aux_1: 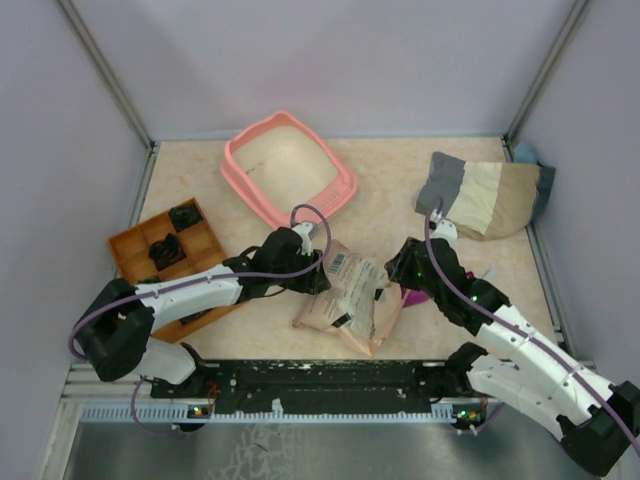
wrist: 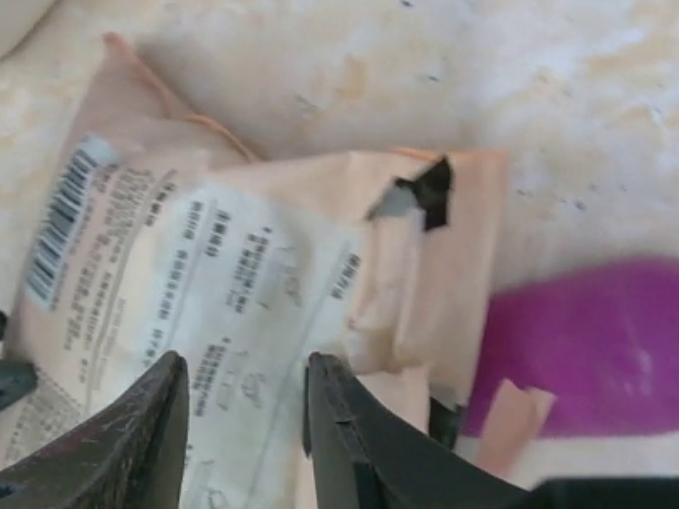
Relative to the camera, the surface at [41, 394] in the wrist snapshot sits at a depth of 25.2 cm.
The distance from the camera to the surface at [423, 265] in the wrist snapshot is 21.1 cm.
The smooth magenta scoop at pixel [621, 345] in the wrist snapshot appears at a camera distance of 20.6 cm.
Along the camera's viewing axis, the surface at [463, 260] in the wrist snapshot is 21.2 cm out.
